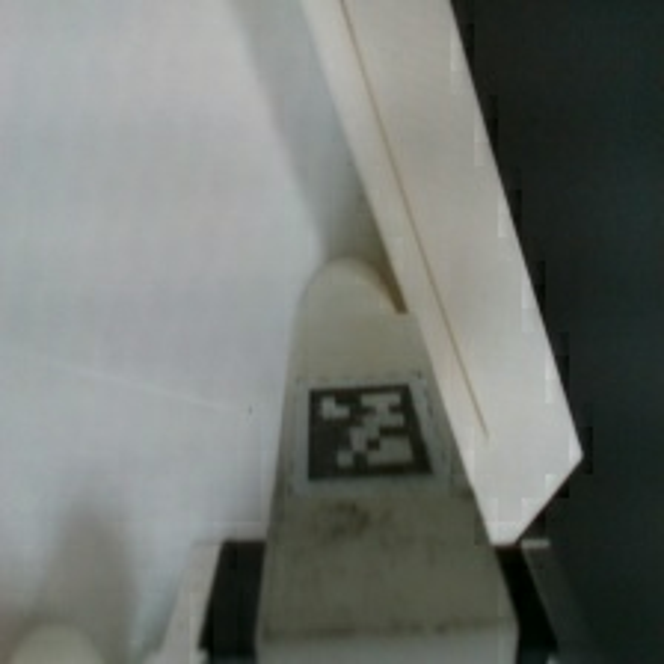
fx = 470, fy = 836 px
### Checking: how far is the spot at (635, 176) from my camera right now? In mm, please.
Approx. 146 millimetres

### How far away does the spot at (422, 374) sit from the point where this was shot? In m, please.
Approx. 0.085 metres

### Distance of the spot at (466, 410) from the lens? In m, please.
Approx. 0.123 metres

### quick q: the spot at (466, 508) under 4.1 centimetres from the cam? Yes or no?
No

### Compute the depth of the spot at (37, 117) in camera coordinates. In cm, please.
Approx. 12.6 centimetres

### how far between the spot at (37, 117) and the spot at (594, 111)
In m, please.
Approx. 0.159 metres

